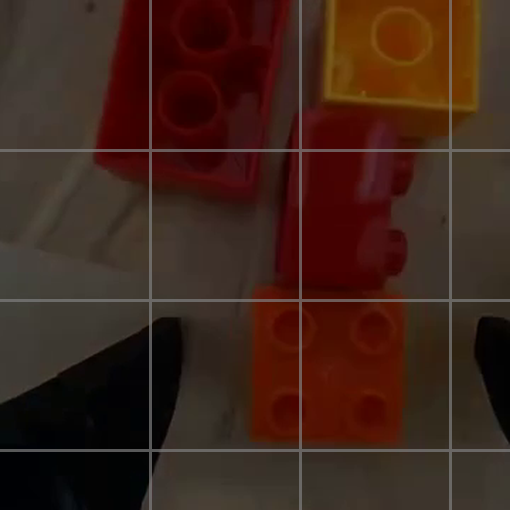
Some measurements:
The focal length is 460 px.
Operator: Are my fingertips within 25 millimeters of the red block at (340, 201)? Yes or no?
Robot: No
